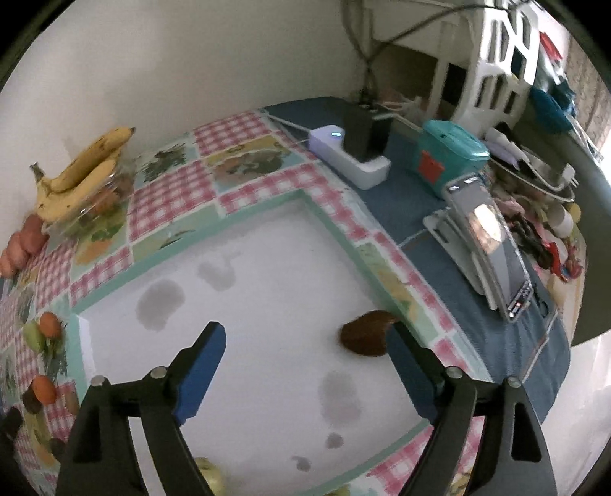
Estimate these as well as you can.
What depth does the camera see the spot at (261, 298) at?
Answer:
Roughly 198 millimeters from the viewpoint.
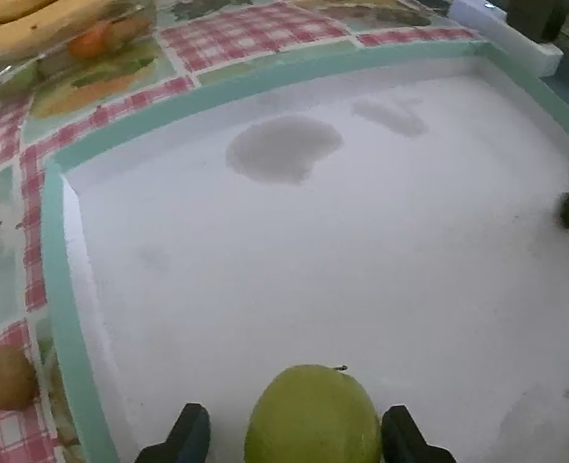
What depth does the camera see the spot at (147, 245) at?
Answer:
Roughly 163 millimeters from the viewpoint.
